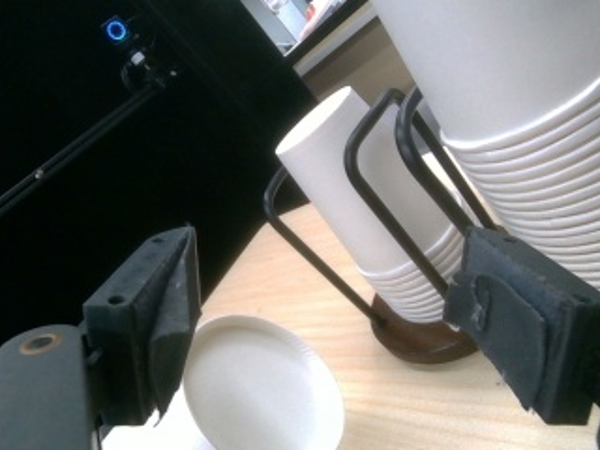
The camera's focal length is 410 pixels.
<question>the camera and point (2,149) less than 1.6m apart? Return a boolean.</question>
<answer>True</answer>
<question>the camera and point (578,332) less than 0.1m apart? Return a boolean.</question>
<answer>True</answer>
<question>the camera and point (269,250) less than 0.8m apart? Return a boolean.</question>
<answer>True</answer>
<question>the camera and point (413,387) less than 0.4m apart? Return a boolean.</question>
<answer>True</answer>
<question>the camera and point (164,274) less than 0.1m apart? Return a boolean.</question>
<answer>True</answer>
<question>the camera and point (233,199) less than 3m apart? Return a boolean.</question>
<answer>True</answer>
